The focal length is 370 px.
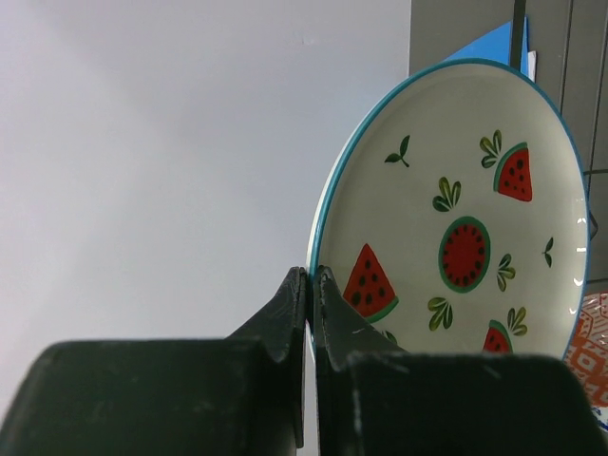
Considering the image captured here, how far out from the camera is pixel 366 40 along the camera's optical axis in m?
0.57

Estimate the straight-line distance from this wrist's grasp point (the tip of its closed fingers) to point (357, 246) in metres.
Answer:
0.03

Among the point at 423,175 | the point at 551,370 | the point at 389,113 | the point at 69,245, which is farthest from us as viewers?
the point at 69,245

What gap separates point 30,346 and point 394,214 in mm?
606

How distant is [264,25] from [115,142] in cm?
27.0

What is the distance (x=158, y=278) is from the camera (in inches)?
22.31

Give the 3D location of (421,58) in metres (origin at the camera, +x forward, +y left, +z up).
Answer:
(0.562, -0.172, 0.260)

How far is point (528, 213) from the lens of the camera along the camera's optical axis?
22.1 centimetres

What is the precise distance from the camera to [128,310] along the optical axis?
0.56m

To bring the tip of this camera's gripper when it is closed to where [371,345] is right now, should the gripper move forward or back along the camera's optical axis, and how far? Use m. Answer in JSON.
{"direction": "back", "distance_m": 0.115}

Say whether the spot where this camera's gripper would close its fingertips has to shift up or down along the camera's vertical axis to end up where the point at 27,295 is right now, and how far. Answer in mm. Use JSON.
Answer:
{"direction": "down", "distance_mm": 77}

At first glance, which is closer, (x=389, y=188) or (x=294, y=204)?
(x=389, y=188)

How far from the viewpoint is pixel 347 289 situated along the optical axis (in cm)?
15.7

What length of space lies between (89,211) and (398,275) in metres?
0.50

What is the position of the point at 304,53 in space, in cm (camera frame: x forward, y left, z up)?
(55.6, 0.7, 26.3)

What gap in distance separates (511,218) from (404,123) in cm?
10.1

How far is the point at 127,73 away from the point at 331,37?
0.30 meters

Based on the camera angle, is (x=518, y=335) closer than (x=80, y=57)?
Yes

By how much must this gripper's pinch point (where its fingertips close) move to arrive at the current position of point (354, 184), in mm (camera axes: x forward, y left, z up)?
(5, -18, 37)

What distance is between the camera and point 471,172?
0.19 m

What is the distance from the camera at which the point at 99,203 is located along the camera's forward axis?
523mm

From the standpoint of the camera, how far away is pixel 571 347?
0.28m

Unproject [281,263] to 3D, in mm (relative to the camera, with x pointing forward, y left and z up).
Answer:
(614, 45, -58)

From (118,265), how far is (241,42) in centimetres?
37.3

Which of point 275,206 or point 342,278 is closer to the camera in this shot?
point 342,278

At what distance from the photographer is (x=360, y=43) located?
1.881 feet

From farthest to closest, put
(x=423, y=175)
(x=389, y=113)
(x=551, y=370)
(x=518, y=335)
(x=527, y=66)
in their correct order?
(x=527, y=66)
(x=518, y=335)
(x=423, y=175)
(x=389, y=113)
(x=551, y=370)
